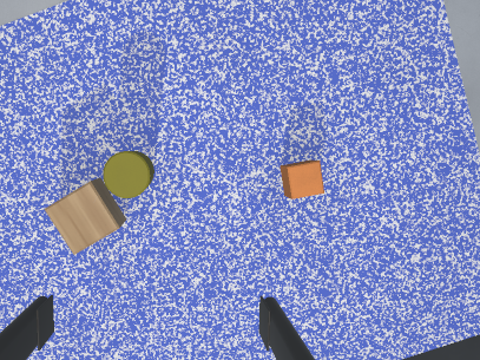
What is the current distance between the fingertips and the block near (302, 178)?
Around 7 in.
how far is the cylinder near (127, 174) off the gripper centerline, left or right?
Left: 1 in.
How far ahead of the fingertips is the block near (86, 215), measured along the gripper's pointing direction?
Around 5 in.
